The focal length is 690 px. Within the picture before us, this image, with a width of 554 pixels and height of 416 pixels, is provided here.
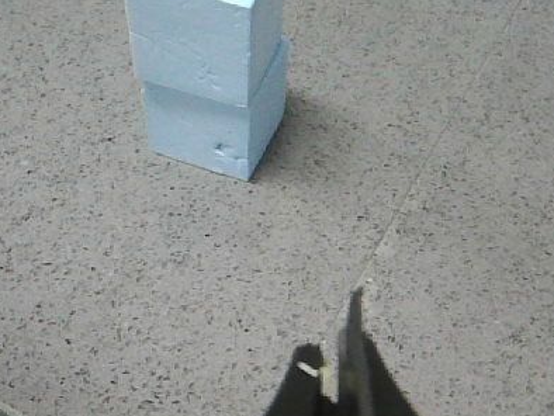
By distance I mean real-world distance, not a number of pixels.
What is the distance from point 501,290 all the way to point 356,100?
0.155 meters

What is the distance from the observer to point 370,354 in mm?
108

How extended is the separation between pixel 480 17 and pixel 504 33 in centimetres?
2.2

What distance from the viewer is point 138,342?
0.330 metres

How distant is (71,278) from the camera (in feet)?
1.146

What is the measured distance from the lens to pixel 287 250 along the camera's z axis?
1.203 ft

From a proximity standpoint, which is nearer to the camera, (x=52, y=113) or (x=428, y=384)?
(x=428, y=384)

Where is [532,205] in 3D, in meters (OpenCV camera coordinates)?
(0.149, -0.001, 0.396)

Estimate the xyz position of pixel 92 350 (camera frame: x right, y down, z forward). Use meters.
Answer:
(-0.085, 0.066, 0.327)

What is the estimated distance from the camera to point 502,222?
387 millimetres

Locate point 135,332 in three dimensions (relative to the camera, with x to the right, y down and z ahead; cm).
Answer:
(-6.6, 5.9, 33.3)

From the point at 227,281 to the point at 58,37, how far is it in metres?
0.216

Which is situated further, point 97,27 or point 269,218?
point 97,27

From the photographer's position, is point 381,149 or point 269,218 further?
point 381,149

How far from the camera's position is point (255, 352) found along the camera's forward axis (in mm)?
330

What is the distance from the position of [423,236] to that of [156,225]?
145mm

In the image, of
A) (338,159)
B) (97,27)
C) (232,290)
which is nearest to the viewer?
(232,290)

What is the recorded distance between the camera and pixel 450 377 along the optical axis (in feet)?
1.072

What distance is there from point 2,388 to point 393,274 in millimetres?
192

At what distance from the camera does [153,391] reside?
316mm

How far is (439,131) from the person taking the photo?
0.430m

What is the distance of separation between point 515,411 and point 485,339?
0.037 metres

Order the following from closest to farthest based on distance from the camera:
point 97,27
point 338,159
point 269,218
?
point 269,218, point 338,159, point 97,27
